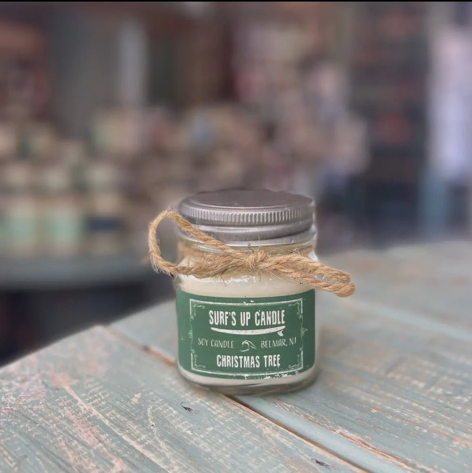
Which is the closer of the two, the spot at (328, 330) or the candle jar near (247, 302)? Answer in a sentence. The nearer to the camera, of the spot at (328, 330) and the candle jar near (247, 302), is the candle jar near (247, 302).
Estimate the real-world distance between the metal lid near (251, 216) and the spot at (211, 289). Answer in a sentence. A string stretched from the metal lid near (251, 216) to the spot at (211, 289) would measure 3.8 cm.
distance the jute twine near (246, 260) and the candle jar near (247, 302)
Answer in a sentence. The estimated distance from the candle jar near (247, 302) to the jute twine near (246, 260) is 2.0 cm.
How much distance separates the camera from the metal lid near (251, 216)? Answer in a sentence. The photo places the metal lid near (251, 216) at a depth of 38.7 cm.
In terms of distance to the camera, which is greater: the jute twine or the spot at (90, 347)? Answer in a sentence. Between the jute twine and the spot at (90, 347), the one lying at greater depth is the spot at (90, 347).
